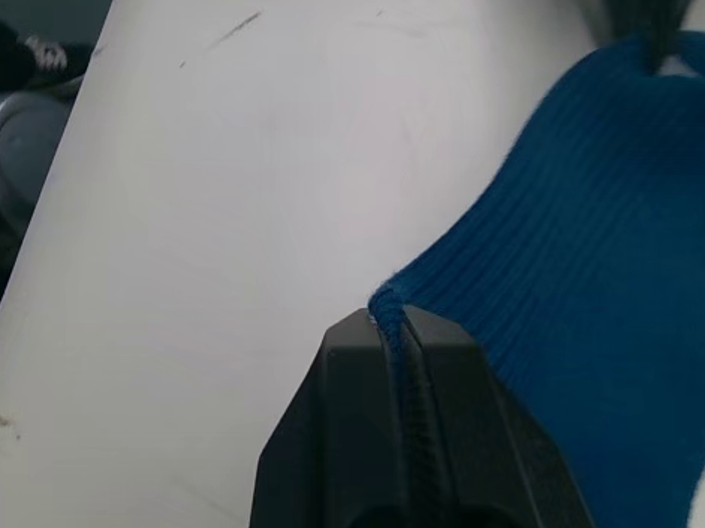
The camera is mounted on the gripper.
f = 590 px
Input: Depth estimate for point (650, 148), please. A rough figure will do. Say it as you would aloud.
Output: One hundred forty-eight millimetres.
Input: Depth estimate for point (117, 367), please. A rough figure will do. Say it as you would aloud.
Output: One hundred thirty-four millimetres.
Input: Depth estimate for point (572, 479), please. A rough figure will do. Say it as you would aloud.
Output: Sixty-three millimetres.
